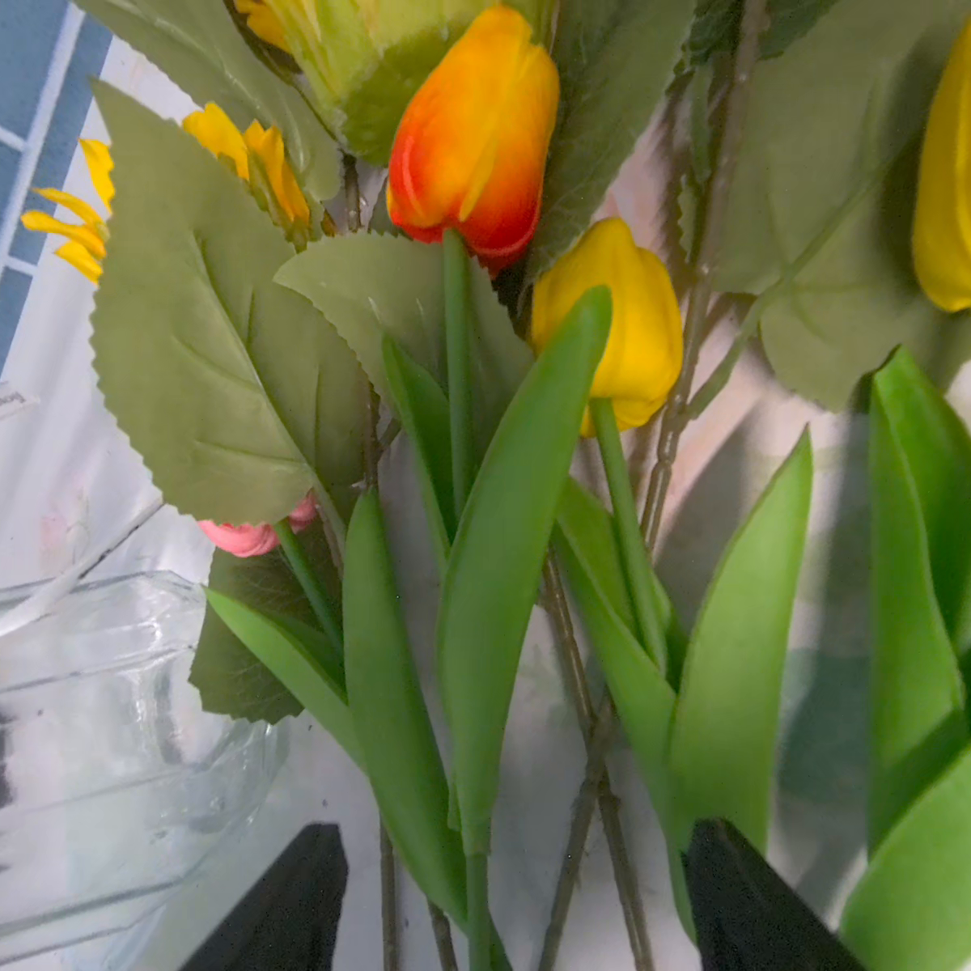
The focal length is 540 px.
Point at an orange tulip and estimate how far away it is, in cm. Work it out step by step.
Position in the image: (475, 133)
Opposite edges: (401, 121), (548, 146)
Apparent size = sqrt((548 - 401)^2 + (146 - 121)^2) = 149 px
True size: about 2.8 cm
Distance from the camera = focal length * true size / apparent size = 540 * 2.8 / 149 = 10.1 cm
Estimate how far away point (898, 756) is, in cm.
9.5
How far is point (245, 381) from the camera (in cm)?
13.8
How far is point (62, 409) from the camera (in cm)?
27.6
